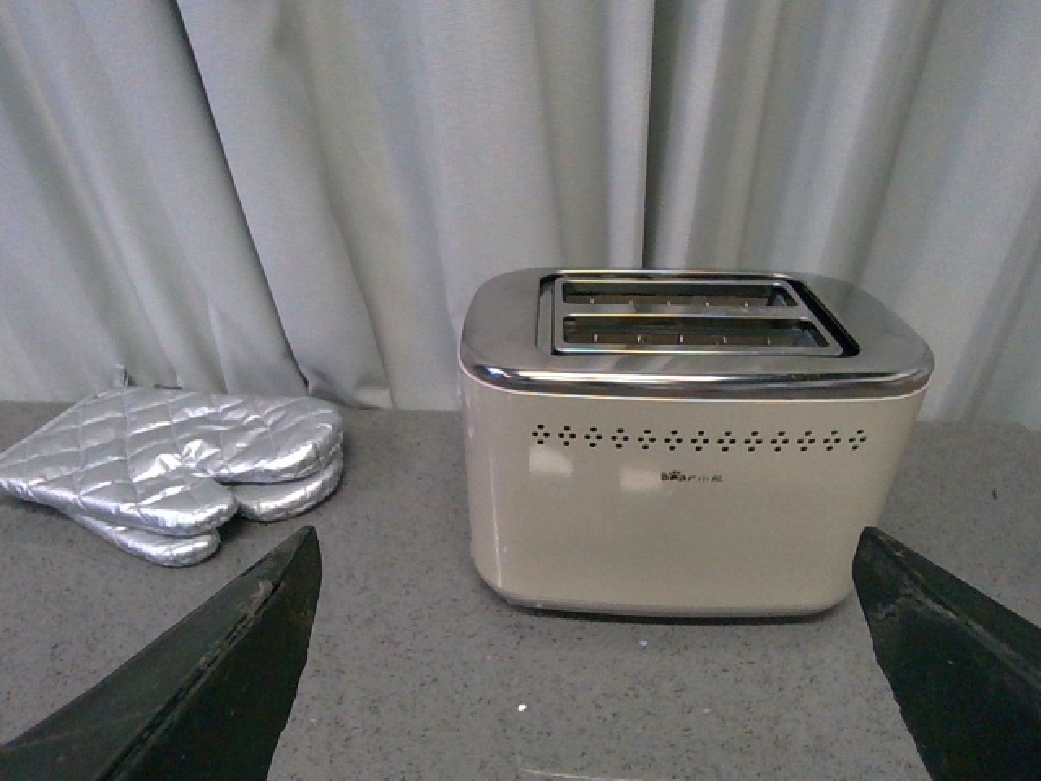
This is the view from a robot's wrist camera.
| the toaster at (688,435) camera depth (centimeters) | 32.4 |
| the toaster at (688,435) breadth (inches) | 9.1 |
